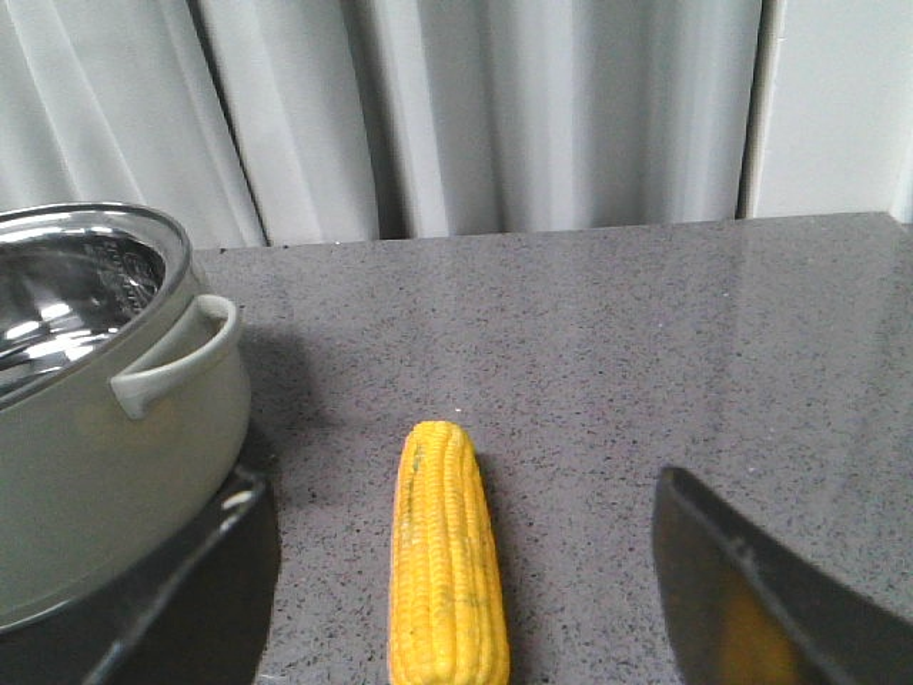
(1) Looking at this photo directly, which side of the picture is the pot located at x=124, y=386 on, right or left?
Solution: left
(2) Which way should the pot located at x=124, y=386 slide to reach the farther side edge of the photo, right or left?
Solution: right
